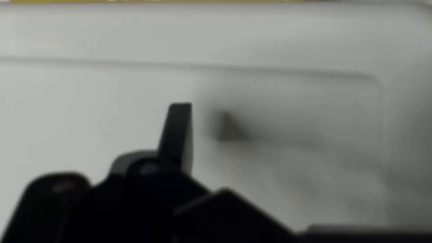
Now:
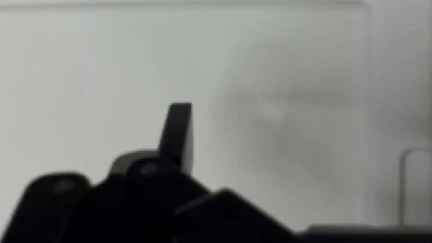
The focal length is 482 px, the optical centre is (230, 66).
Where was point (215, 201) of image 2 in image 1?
on the gripper
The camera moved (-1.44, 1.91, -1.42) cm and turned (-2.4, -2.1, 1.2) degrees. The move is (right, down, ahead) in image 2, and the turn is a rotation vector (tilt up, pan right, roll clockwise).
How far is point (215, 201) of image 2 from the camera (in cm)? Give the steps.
Match in image 1: it moves with the camera, so can't triangulate
Depth by eye ≈ 9.6 cm
